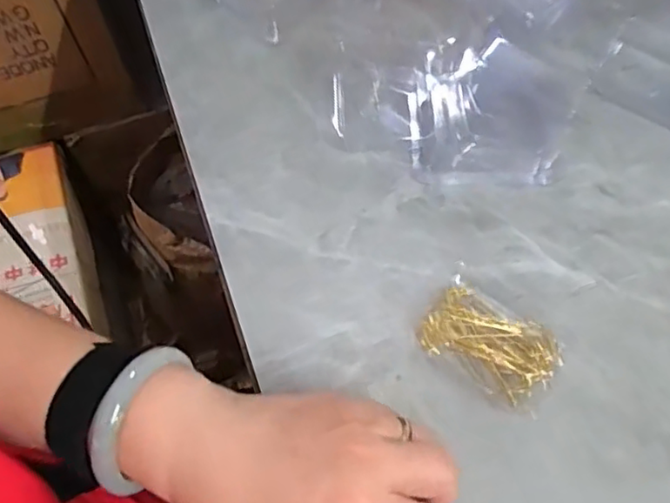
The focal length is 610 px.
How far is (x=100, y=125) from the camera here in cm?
79.4

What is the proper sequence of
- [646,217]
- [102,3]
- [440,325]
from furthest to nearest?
[102,3]
[646,217]
[440,325]

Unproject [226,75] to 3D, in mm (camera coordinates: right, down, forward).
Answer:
(-75, -122, 423)

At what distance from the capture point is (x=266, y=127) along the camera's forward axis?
15.98 inches

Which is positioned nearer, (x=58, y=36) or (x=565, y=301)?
(x=565, y=301)

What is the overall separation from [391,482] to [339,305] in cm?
11.9

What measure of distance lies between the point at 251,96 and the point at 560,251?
0.743 feet

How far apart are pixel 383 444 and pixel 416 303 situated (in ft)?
0.347

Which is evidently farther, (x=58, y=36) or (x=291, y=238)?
(x=58, y=36)

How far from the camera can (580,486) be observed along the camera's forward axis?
31.0 centimetres

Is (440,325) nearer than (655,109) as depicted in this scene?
Yes

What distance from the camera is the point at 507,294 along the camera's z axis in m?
0.359

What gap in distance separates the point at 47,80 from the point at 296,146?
17.75 inches

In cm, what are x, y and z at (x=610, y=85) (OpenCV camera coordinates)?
(18.7, -11.2, 41.3)

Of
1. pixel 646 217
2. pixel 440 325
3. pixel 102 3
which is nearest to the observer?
pixel 440 325

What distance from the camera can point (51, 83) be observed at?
70.8 centimetres

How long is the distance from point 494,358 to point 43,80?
2.025 ft

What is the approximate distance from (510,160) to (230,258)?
18.9 centimetres

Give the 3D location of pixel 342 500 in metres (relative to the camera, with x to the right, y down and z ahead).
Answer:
(0.003, 0.100, 0.245)

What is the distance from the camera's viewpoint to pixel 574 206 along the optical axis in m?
0.381

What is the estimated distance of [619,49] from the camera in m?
0.421

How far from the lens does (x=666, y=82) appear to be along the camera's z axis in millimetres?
414

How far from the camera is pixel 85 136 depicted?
799 millimetres
